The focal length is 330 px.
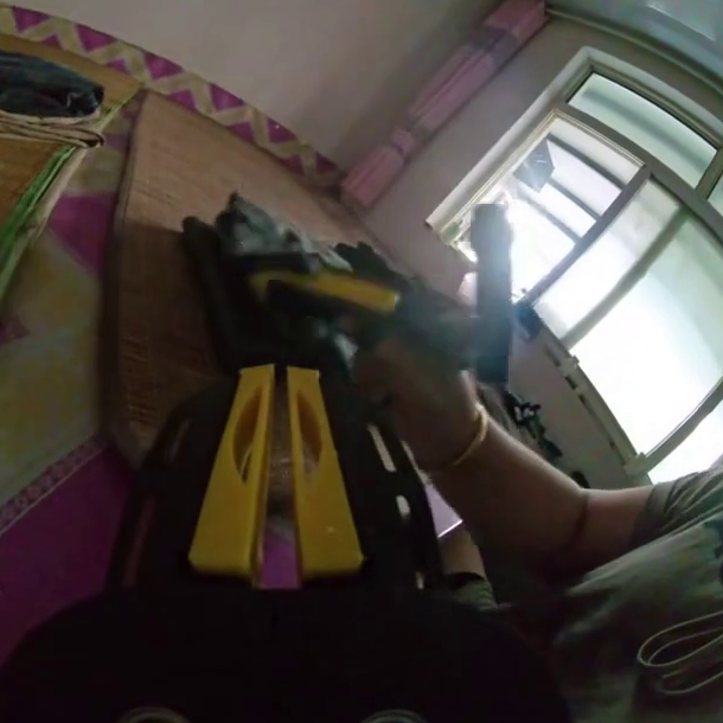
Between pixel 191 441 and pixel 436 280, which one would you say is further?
pixel 436 280

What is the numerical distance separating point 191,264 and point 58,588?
1.178ft

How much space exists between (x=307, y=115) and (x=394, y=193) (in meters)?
0.73

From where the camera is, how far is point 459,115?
68.75 inches

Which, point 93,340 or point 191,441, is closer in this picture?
point 191,441

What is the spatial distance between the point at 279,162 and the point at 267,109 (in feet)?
1.22

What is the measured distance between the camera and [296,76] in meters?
1.51

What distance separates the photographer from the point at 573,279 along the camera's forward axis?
1567mm

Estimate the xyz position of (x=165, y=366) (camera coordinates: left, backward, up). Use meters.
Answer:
(0.153, -0.232, -0.004)

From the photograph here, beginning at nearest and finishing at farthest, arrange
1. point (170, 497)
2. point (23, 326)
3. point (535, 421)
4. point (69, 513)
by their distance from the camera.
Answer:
point (170, 497) < point (69, 513) < point (23, 326) < point (535, 421)

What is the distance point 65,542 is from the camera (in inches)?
4.47

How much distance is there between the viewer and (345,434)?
3.63 inches

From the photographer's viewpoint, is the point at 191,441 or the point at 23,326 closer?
the point at 191,441

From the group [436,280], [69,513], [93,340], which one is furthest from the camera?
[436,280]

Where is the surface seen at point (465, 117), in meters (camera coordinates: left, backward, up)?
(-0.710, -1.728, 1.471)

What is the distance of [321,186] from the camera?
2.11 m

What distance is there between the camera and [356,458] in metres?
0.09

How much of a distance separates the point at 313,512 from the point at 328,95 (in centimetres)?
231.2

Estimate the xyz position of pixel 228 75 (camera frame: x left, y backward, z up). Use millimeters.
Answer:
(636, -1336, 1590)

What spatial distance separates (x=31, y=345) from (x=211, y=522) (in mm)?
226

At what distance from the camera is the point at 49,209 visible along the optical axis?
9.21 inches

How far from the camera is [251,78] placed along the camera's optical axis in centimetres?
141.6

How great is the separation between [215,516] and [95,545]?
0.14 m
